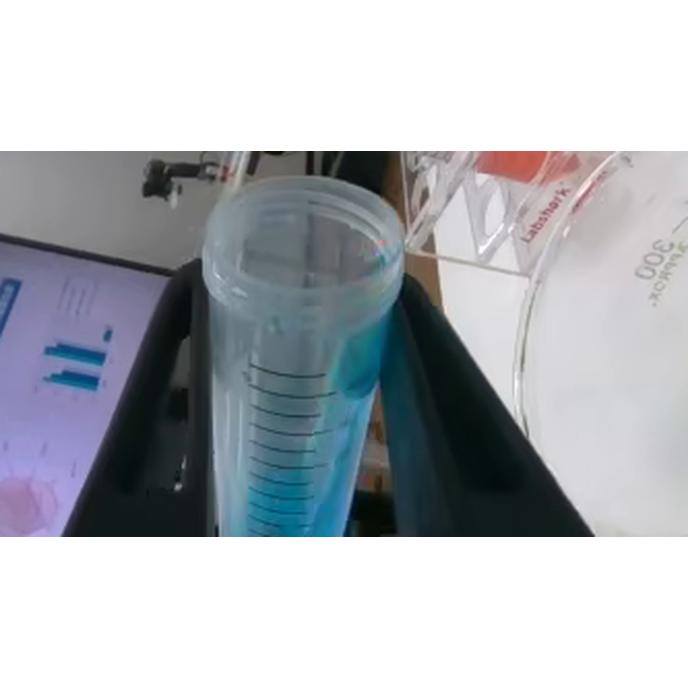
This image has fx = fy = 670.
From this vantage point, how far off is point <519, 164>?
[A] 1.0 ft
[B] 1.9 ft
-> [A]
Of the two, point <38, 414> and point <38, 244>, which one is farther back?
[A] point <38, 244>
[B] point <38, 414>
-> [A]
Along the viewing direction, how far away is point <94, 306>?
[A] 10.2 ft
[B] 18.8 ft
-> [A]
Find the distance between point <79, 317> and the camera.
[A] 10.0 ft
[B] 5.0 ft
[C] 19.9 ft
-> [A]
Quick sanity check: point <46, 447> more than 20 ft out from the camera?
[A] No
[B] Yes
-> [A]
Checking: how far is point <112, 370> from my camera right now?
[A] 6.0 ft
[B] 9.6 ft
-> [B]
